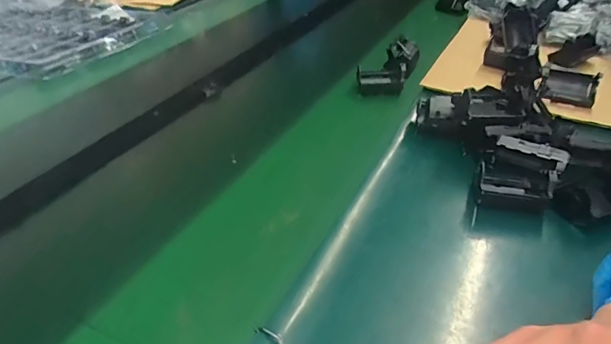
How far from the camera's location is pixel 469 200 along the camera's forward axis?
1.448ft

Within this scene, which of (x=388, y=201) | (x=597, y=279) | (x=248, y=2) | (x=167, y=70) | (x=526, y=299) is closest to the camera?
(x=597, y=279)

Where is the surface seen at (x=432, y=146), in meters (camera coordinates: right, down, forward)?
(0.152, -0.030, 0.529)

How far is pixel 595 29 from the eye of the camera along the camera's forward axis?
2.353 feet

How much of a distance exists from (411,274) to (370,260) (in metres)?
0.036

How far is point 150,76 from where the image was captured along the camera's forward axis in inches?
37.20

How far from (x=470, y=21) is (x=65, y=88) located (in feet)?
2.421

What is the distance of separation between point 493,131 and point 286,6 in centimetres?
119.8

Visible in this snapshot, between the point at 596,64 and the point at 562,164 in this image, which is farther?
the point at 596,64

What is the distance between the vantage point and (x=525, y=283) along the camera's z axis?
357 mm

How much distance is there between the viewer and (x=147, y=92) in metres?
0.924

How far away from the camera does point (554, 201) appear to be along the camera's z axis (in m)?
0.399

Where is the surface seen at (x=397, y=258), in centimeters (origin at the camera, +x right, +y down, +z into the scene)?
(8.0, 7.5, 38.2)

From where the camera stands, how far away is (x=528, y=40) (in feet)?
2.476

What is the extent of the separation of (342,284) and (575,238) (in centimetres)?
23.1

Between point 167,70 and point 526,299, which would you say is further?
point 167,70

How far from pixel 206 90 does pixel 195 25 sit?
31.88 inches

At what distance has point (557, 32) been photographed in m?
0.752

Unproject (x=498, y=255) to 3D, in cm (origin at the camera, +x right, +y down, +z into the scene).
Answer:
(17.0, 7.3, 38.1)

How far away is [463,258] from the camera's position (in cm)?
38.2

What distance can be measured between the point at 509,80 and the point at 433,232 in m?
0.279

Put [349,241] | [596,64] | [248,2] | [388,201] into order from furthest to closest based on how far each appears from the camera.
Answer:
1. [248,2]
2. [596,64]
3. [388,201]
4. [349,241]

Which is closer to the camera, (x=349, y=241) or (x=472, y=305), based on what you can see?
(x=472, y=305)
